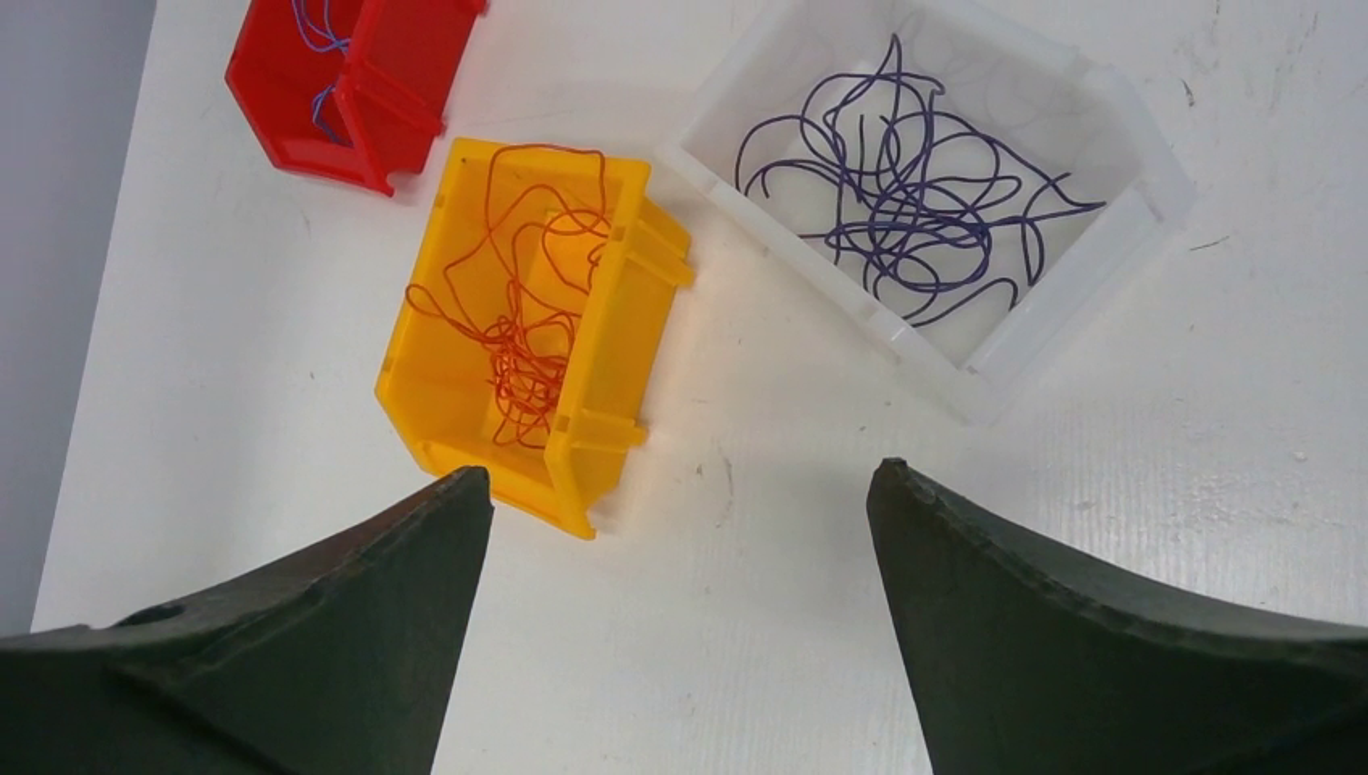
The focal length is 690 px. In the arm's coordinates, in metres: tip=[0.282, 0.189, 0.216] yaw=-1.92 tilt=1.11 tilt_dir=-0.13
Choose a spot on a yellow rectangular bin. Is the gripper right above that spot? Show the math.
Yellow rectangular bin: at (610, 281)
Spot straight below the gripper: (845, 493)
Error right in the picture ≈ -0.085 m
Error up in the picture ≈ 0.094 m
Picture right, in the arm's axes = (cos(yaw), sin(yaw)) = (cos(-1.92), sin(-1.92)) = (-0.342, -0.940)
Picture up, in the arm's axes = (-sin(yaw), cos(yaw)) = (0.940, -0.342)
Move = error right × picture right + error up × picture up = -0.085 × (-0.342, -0.940) + 0.094 × (0.940, -0.342) = (0.117, 0.048) m
Goal = tip + move = (0.282, 0.189) + (0.117, 0.048) = (0.399, 0.237) m
Length of the move = √(0.117² + 0.048²) = 0.126 m
Lined up (within 0.02 m)? 0.126 ≥ 0.02, so no
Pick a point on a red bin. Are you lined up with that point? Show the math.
Red bin: at (358, 136)
Spot straight below the gripper: (845, 493)
Error right in the picture ≈ -0.269 m
Error up in the picture ≈ 0.217 m
Picture right, in the arm's axes = (cos(yaw), sin(yaw)) = (cos(-1.92), sin(-1.92)) = (-0.342, -0.940)
Picture up, in the arm's axes = (-sin(yaw), cos(yaw)) = (0.940, -0.342)
Move = error right × picture right + error up × picture up = -0.269 × (-0.342, -0.940) + 0.217 × (0.940, -0.342) = (0.296, 0.179) m
Goal = tip + move = (0.282, 0.189) + (0.296, 0.179) = (0.578, 0.368) m
Length of the move = √(0.296² + 0.179²) = 0.346 m
Lined up (within 0.02 m)? 0.346 ≥ 0.02, so no
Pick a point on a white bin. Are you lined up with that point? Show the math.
White bin: at (1047, 100)
Spot straight below the gripper: (845, 493)
Error right in the picture ≈ 0.096 m
Error up in the picture ≈ 0.145 m
Picture right, in the arm's axes = (cos(yaw), sin(yaw)) = (cos(-1.92), sin(-1.92)) = (-0.342, -0.940)
Picture up, in the arm's axes = (-sin(yaw), cos(yaw)) = (0.940, -0.342)
Move = error right × picture right + error up × picture up = 0.096 × (-0.342, -0.940) + 0.145 × (0.940, -0.342) = (0.103, -0.140) m
Goal = tip + move = (0.282, 0.189) + (0.103, -0.140) = (0.385, 0.049) m
Length of the move = √(0.103² + (-0.140)²) = 0.174 m
Lined up (within 0.02 m)? 0.174 ≥ 0.02, so no
